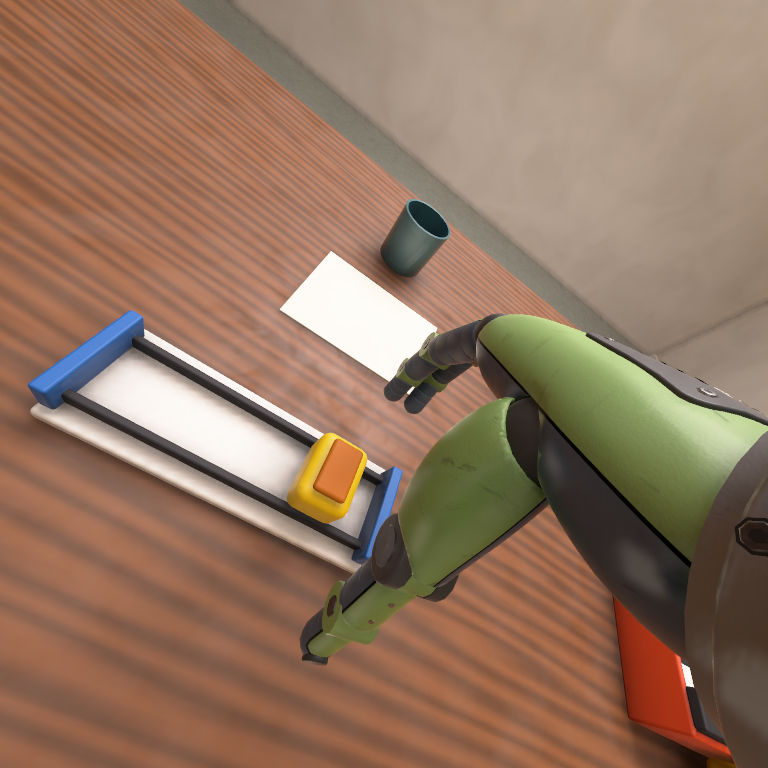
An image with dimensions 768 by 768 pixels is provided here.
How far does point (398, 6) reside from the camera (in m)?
2.15

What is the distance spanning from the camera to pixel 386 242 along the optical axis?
45.3 cm

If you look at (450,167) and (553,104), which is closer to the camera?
(553,104)

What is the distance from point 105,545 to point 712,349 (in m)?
4.04

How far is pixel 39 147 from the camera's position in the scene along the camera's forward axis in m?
0.29

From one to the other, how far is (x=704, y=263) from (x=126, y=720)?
3.84 m

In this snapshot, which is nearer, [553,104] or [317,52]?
[553,104]

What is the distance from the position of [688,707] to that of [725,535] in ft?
1.38

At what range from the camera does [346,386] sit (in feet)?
1.09

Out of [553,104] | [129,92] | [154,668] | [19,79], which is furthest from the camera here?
[553,104]

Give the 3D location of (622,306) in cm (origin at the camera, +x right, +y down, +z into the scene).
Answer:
(221.9, -72.1, 308.5)

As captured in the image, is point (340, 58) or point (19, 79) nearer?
point (19, 79)

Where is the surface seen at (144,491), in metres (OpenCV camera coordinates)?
(-0.154, 0.069, 0.214)

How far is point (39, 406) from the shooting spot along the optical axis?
200mm

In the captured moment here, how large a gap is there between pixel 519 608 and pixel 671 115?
3.17 metres

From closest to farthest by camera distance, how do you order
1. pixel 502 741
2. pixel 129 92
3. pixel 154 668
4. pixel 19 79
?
pixel 154 668
pixel 502 741
pixel 19 79
pixel 129 92

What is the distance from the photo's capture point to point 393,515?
0.11m

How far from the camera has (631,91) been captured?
211.5 cm

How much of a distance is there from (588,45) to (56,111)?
2950 mm

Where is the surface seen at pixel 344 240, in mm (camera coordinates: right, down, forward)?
(-53, -192, 444)

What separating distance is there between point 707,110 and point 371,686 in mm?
3353

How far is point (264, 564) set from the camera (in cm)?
22.8

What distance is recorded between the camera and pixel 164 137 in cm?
36.8
